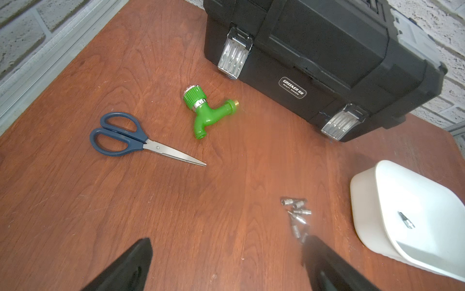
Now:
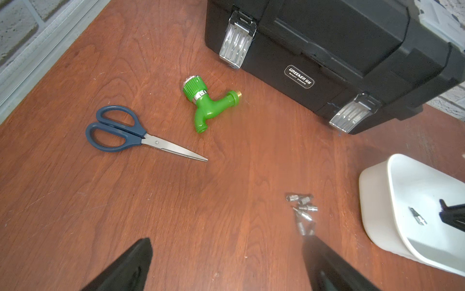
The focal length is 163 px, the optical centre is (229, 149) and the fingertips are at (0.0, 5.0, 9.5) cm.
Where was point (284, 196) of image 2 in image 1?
[279, 200]
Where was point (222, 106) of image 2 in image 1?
[220, 114]
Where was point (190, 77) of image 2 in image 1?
[191, 87]
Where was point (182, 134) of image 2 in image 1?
[182, 140]
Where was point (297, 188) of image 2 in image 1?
[292, 192]
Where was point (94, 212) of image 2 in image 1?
[95, 214]
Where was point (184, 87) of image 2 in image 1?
[184, 95]
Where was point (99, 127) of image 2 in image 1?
[103, 132]
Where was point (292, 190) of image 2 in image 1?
[286, 195]
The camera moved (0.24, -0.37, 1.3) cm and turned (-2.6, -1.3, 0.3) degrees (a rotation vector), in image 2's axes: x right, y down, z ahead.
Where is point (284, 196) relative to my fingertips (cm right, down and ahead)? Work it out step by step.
Match in image 1: (279, 200)
Lens distortion: small
Corrected for the turn = (279, 200) rotated by (2.6, 1.3, -0.3) degrees = (283, 192)
Disparity in y = 192 − 196 = -4 px, too small to triangulate
Depth by eye ≈ 28.0 cm
Right of the camera ≈ 9.5 cm
Down from the camera ≈ 7.4 cm
From the fingertips = (right, down, depth) − fingertips = (9.5, 7.4, 28.0) − (0.0, 5.0, 9.5) = (9.5, 2.4, 18.5) cm
Would the fingertips close on that exact spot? no
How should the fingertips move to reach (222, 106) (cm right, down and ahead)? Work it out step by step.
Match in image 1: (220, 114)
Lens distortion: small
Corrected for the turn = (220, 114) rotated by (2.6, 1.3, -0.3) degrees = (223, 106)
Disparity in x = 223 − 222 = 1 px, too small to triangulate
Depth by eye ≈ 28.1 cm
Right of the camera ≈ -1.2 cm
Down from the camera ≈ -7.0 cm
From the fingertips = (right, down, depth) − fingertips = (-1.2, -7.0, 28.1) − (0.0, 5.0, 9.5) = (-1.2, -12.0, 18.6) cm
Would the fingertips close on that exact spot? no
